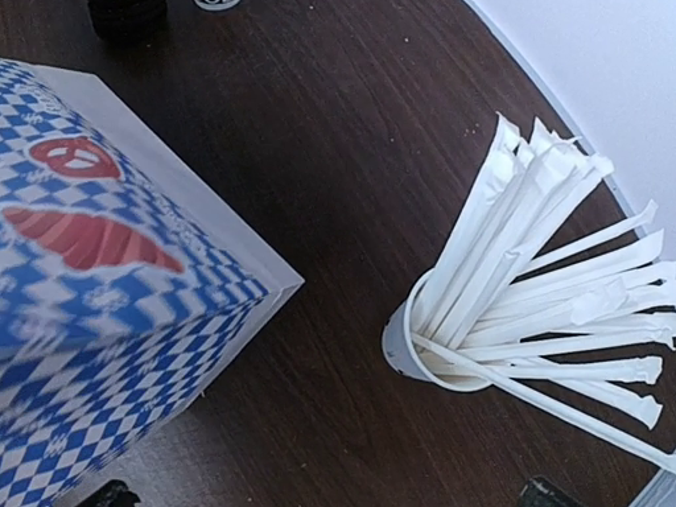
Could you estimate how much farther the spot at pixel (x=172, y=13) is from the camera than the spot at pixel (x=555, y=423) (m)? Close to 0.070 m.
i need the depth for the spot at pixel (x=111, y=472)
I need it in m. It's about 0.317 m away.
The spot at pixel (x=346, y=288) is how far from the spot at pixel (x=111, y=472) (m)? ~0.266 m
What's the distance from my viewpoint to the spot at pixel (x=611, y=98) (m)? I'd say 0.458 m.
